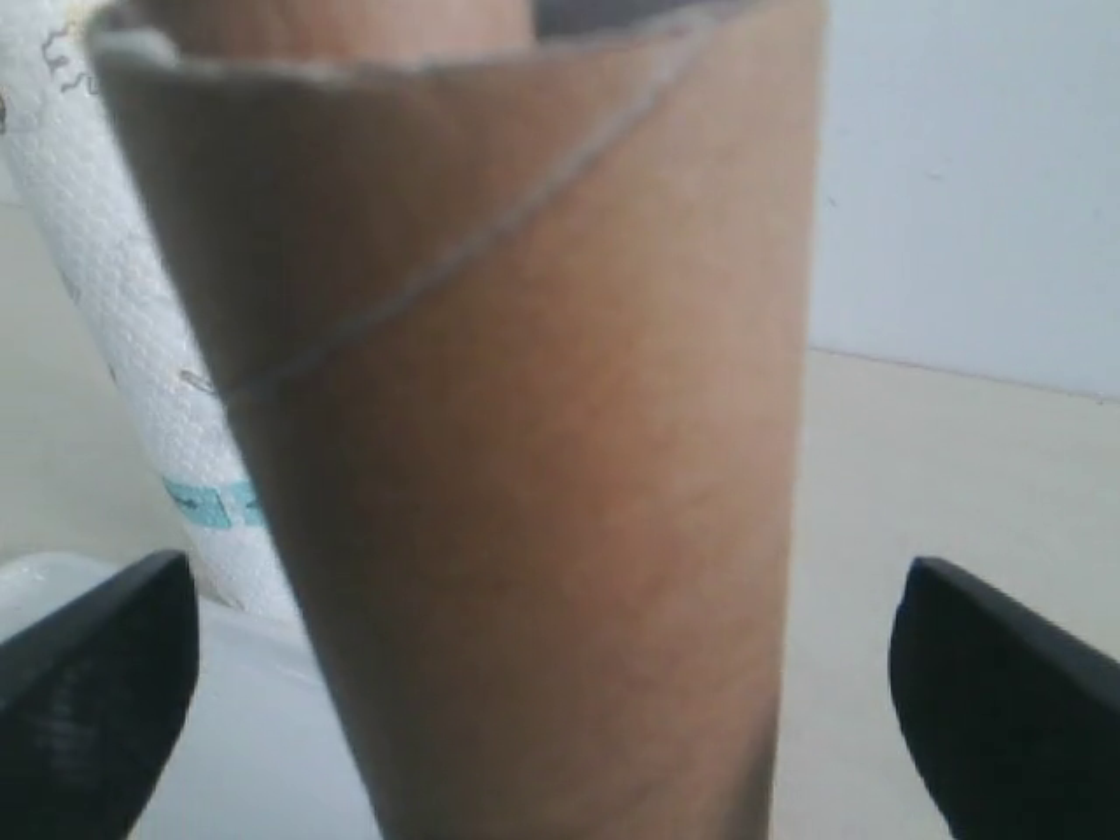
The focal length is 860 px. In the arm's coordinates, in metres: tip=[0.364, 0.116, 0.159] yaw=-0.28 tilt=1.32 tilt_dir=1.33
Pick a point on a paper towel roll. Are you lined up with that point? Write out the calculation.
Paper towel roll: at (60, 147)
Where the gripper would land, going straight down: below the picture
Gap right in the picture ≈ -0.138 m
Gap up in the picture ≈ 0.160 m
Picture right, in the arm's axes = (cos(yaw), sin(yaw)) = (cos(-0.28), sin(-0.28)) = (0.961, -0.276)
Picture up, in the arm's axes = (-sin(yaw), cos(yaw)) = (0.276, 0.961)
Move = gap right × picture right + gap up × picture up = -0.138 × (0.961, -0.276) + 0.160 × (0.276, 0.961) = (-0.088, 0.192) m
New position = tip + move = (0.364, 0.116) + (-0.088, 0.192) = (0.276, 0.308) m
Length of the move = √((-0.088)² + 0.192²) = 0.211 m
Lined up (within 0.02 m)? 0.211 ≥ 0.02, so no
